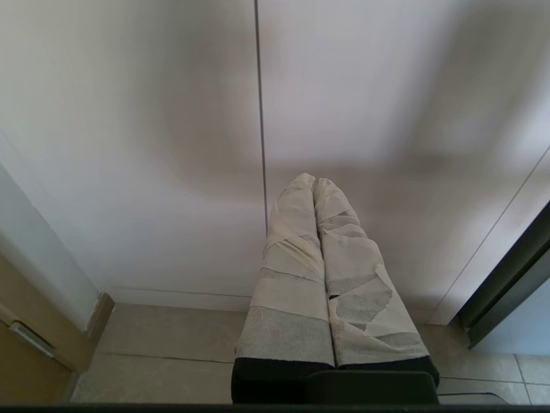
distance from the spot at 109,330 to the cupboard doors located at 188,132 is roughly 0.824 m
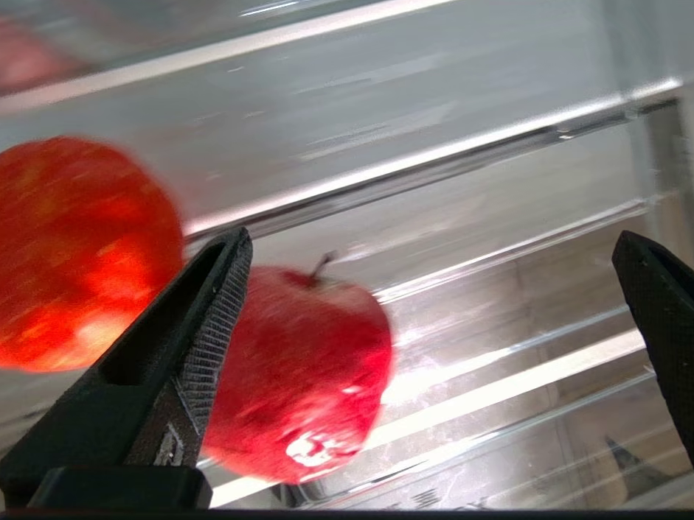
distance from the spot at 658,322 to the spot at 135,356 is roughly 0.101 m
